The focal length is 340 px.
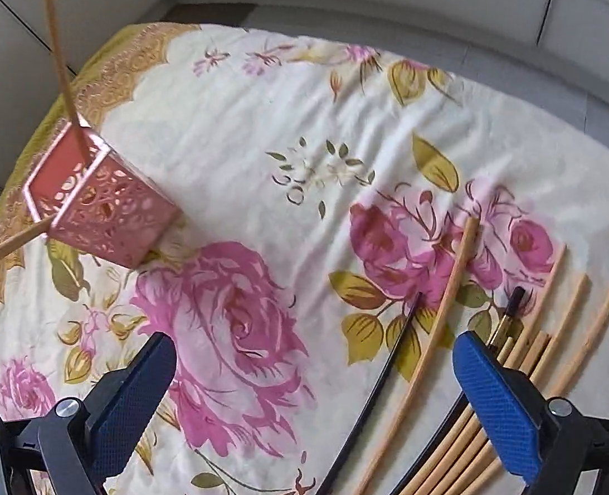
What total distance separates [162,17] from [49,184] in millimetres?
1095

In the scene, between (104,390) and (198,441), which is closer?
(104,390)

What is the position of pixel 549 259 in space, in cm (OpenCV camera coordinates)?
(16.3, 0.9, 18.7)

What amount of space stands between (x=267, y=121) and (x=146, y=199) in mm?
119

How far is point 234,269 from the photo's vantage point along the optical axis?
0.247 m

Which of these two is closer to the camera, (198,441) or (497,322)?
(497,322)

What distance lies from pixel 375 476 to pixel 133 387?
6.73 inches

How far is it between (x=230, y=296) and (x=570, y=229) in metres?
0.248

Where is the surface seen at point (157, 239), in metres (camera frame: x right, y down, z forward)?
(-0.125, -0.007, 0.274)

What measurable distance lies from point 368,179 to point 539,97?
59.3 cm

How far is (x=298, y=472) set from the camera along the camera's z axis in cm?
19.2

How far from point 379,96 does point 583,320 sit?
0.751 ft

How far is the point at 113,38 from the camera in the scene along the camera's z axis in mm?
417

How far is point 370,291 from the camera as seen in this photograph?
21.7 cm

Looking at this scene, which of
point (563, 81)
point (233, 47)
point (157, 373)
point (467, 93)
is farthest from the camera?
point (563, 81)

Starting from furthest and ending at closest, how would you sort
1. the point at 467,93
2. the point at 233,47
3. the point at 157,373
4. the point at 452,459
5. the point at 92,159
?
the point at 233,47 → the point at 467,93 → the point at 92,159 → the point at 452,459 → the point at 157,373

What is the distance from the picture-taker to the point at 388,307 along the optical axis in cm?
21.1

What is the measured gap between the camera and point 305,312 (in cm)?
22.4

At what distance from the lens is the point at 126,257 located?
256 mm

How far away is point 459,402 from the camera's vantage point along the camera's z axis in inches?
7.04

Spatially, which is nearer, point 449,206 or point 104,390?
point 104,390

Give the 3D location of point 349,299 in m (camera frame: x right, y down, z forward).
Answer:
(0.029, 0.033, 0.219)

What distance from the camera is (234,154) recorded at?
279 mm
